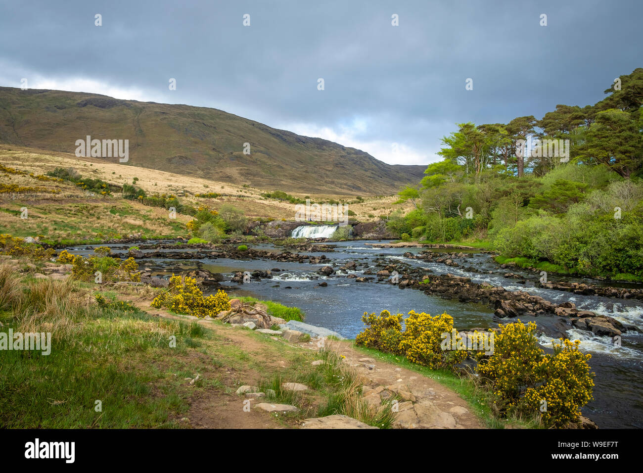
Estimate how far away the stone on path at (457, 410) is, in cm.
626.2
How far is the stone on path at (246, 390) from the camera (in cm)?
555.5
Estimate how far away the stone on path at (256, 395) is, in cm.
534.0
